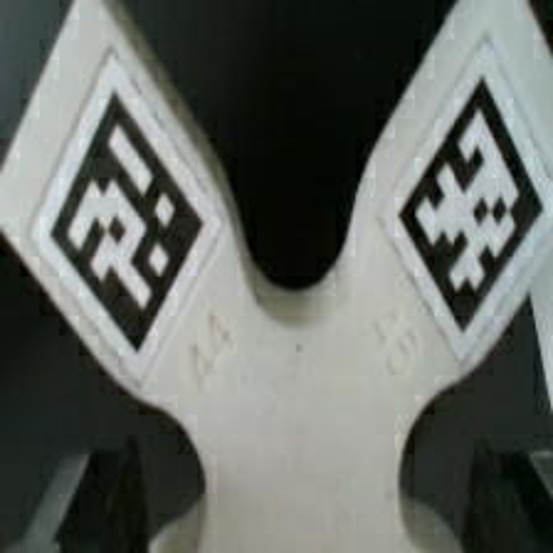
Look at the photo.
Find the difference in distance from the camera, point (25, 383) versus point (139, 341). Measure in mm. Answer in JSON. -> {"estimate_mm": 44}
Find the difference in distance from the camera, point (312, 85) versus point (376, 243). Measure in mm. Answer in JSON. -> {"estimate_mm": 34}
Find the difference in distance from the camera, point (188, 494) versus point (415, 408). Measure in mm. Answer in JSON. -> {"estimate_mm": 49}
